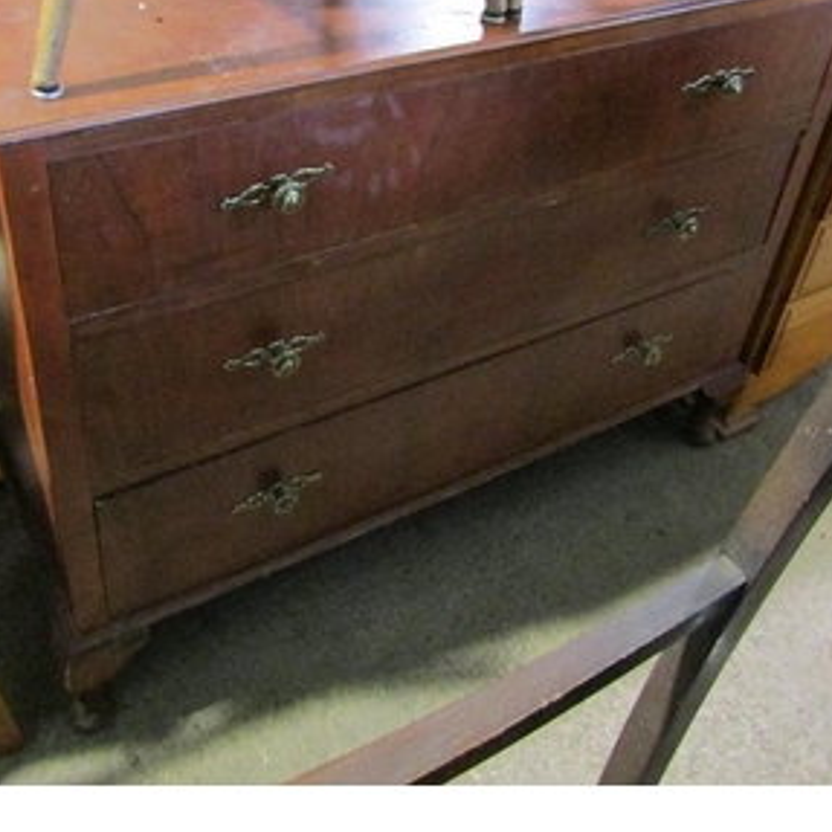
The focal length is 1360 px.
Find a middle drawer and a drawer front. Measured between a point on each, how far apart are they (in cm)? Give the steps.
Middle drawer: pixel (404, 308), depth ≈ 160.8 cm
Drawer front: pixel (421, 149), depth ≈ 146.9 cm
Offset in the image plane ≈ 18.0 cm
Depth offset = 160.8 - 146.9 = 13.9 cm
Distance = √(offset in the image plane² + depth offset²) = √(18.0² + 13.9²) = 22.7 cm
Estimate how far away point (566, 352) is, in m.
1.85
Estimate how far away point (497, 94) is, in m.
1.48
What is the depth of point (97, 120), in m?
1.26
